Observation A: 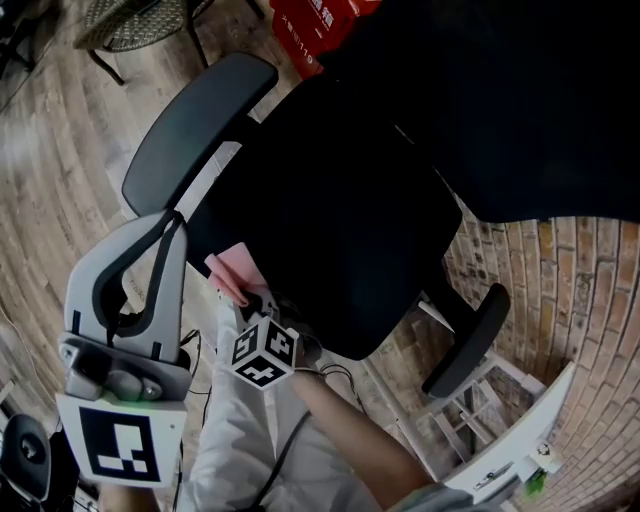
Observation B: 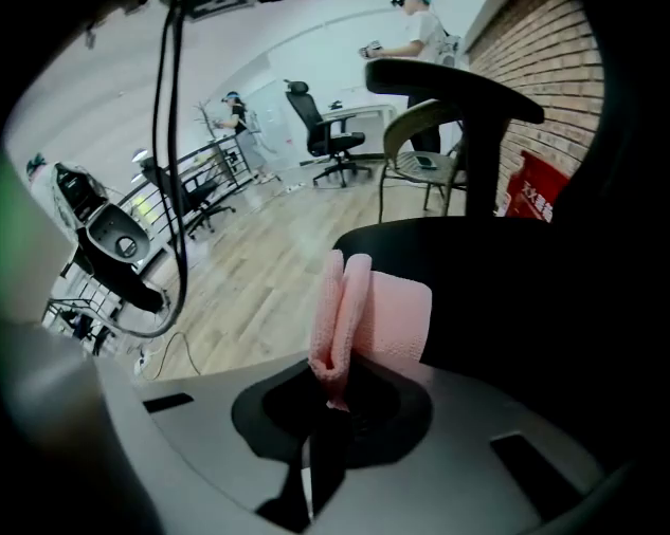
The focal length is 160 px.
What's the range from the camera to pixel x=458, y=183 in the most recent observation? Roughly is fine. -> 18 inches
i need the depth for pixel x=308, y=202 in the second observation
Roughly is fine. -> 55 inches
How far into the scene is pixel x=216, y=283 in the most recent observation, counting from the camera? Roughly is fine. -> 36 inches
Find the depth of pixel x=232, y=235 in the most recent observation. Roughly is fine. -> 52 inches
